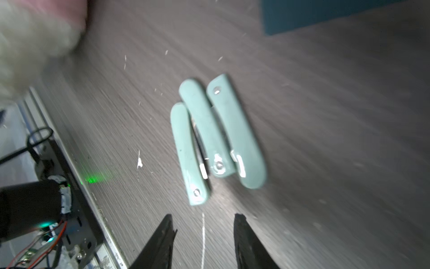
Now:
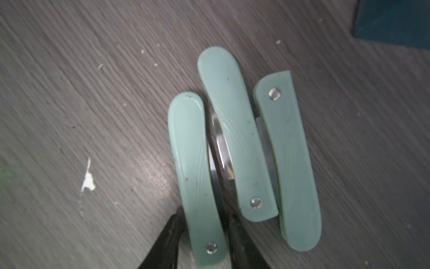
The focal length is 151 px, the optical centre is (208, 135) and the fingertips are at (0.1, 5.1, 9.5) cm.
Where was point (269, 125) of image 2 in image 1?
[218, 109]
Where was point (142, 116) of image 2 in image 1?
[158, 122]
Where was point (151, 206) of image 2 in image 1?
[167, 171]
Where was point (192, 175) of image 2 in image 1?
[183, 148]
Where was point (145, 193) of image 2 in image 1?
[164, 164]
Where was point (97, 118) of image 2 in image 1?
[140, 128]
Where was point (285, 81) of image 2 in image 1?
[221, 81]
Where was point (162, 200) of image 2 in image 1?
[172, 167]
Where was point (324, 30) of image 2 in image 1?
[248, 39]
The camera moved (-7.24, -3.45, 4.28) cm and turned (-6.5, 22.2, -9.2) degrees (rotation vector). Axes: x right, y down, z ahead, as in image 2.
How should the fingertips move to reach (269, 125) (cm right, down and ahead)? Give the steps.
Same point in image 1: (218, 109)
Lens distortion: small
With the camera's turn undone = (218, 109) rotated by (6.5, -22.2, 9.2) degrees = (163, 86)
Parallax in x = 163 - 269 = -106 px
Pixels from centre = 163 - 208 = -45 px
Depth = (focal length * move right - pixels from centre * move ahead) / parallax = (151 * (-7.24) - (-45) * 4.28) / (-106) = (-1093.24 - (-192.6)) / (-106) = -900.64 / (-106) = 8.5 cm
Right of the camera = (x - centre x) * depth / focal length = (269 - 208) * 8.5 / 151 = 3.4 cm
Down from the camera = (y - centre y) * depth / focal length = (125 - 135) * 8.5 / 151 = -0.6 cm
Offset = (right, down, depth) - fingertips = (3.4, -0.6, 8.5) - (0.1, 5.1, 9.5) = (3.3, -5.7, -1.0) cm
Would closing now pinch that exact spot? no
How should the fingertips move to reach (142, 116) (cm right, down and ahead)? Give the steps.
Same point in image 1: (158, 122)
Lens distortion: small
With the camera's turn undone = (158, 122) rotated by (6.5, -22.2, 9.2) degrees = (82, 83)
Parallax in x = 82 - 142 = -60 px
Pixels from centre = 82 - 208 = -126 px
Depth = (focal length * move right - pixels from centre * move ahead) / parallax = (151 * (-7.24) - (-126) * 4.28) / (-60) = (-1093.24 - (-539.28)) / (-60) = -553.96 / (-60) = 9.2 cm
Right of the camera = (x - centre x) * depth / focal length = (142 - 208) * 9.2 / 151 = -4.0 cm
Down from the camera = (y - centre y) * depth / focal length = (116 - 135) * 9.2 / 151 = -1.2 cm
Offset = (right, down, depth) - fingertips = (-4.0, -1.2, 9.2) - (0.1, 5.1, 9.5) = (-4.1, -6.3, -0.3) cm
Would closing now pinch that exact spot? no
